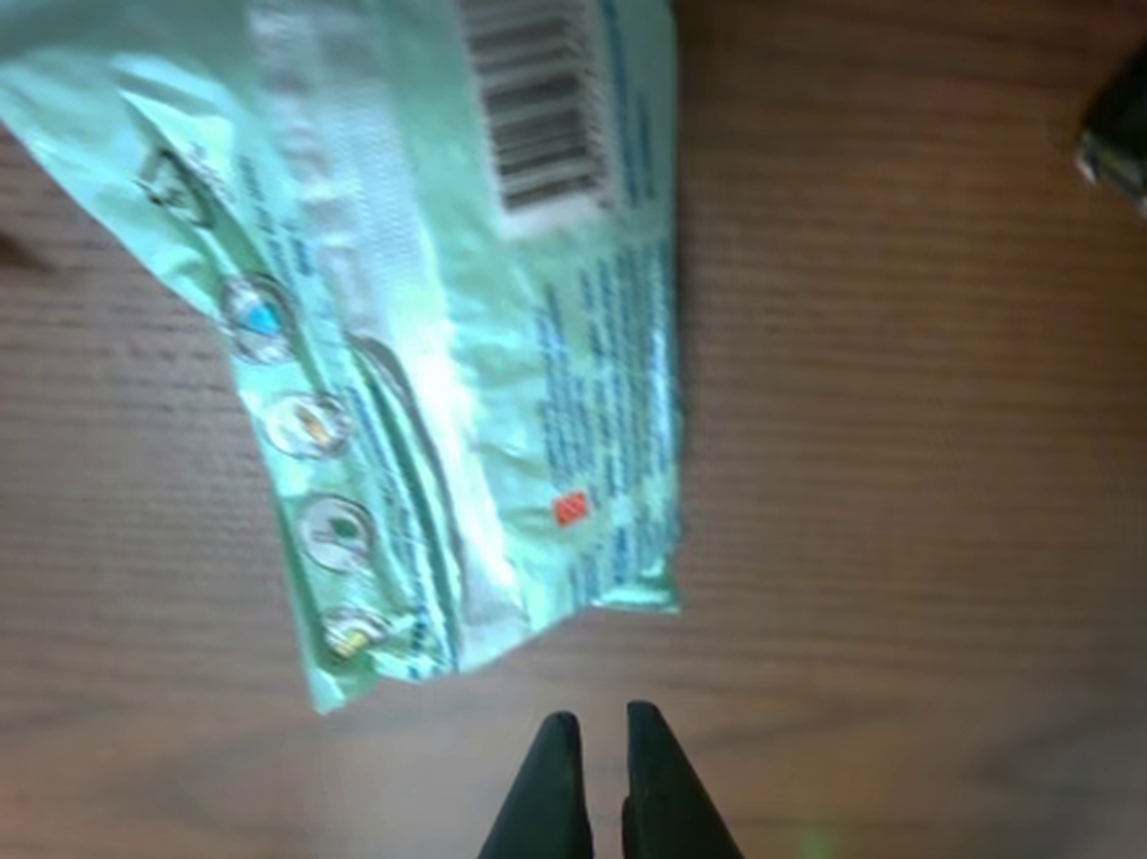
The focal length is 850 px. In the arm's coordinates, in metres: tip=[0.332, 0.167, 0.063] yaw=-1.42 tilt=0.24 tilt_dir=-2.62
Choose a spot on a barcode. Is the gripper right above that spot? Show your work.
Barcode: pixel (542, 184)
Where the gripper would land: (552, 511)
Offset right in the picture ~ 0.000 m
Offset up in the picture ~ 0.052 m
Picture right, in the arm's axes = (cos(yaw), sin(yaw)) = (cos(-1.42), sin(-1.42)) = (0.150, -0.989)
Picture up, in the arm's axes = (-sin(yaw), cos(yaw)) = (0.989, 0.150)
Move = offset right * picture right + offset up * picture up = 0.000 * (0.150, -0.989) + 0.052 * (0.989, 0.150) = (0.051, 0.008) m
New position = tip + move = (0.332, 0.167) + (0.051, 0.008) = (0.383, 0.175) m
Length of the move = sqrt(0.051**2 + 0.008**2) = 0.052 m
Lined up (within 0.02 m)? 0.052 >= 0.02, so no
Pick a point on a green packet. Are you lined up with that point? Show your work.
Green packet: pixel (372, 168)
Where the gripper would land: (552, 511)
Offset right in the picture ~ -0.019 m
Offset up in the picture ~ 0.054 m
Picture right, in the arm's axes = (cos(yaw), sin(yaw)) = (cos(-1.42), sin(-1.42)) = (0.150, -0.989)
Picture up, in the arm's axes = (-sin(yaw), cos(yaw)) = (0.989, 0.150)
Move = offset right * picture right + offset up * picture up = -0.019 * (0.150, -0.989) + 0.054 * (0.989, 0.150) = (0.051, 0.027) m
New position = tip + move = (0.332, 0.167) + (0.051, 0.027) = (0.383, 0.194) m
Length of the move = sqrt(0.051**2 + 0.027**2) = 0.058 m
Lined up (within 0.02 m)? 0.058 >= 0.02, so no
